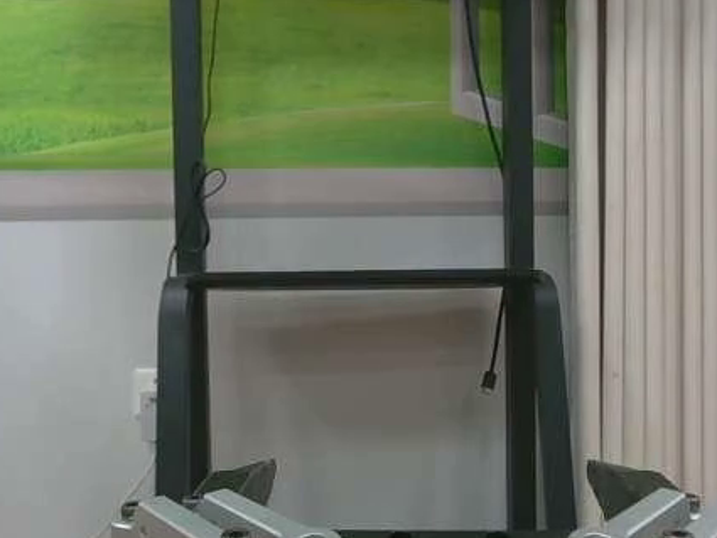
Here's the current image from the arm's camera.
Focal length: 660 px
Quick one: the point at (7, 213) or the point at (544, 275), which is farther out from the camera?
the point at (7, 213)
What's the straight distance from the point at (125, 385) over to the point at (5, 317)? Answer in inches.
9.0in
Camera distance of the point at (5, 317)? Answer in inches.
45.4in
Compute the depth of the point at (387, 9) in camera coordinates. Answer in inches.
46.6in
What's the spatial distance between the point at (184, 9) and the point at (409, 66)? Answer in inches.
14.9in
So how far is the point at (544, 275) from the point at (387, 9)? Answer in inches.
22.4in
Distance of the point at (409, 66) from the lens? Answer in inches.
46.4in
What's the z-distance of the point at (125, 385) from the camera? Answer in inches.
45.3in
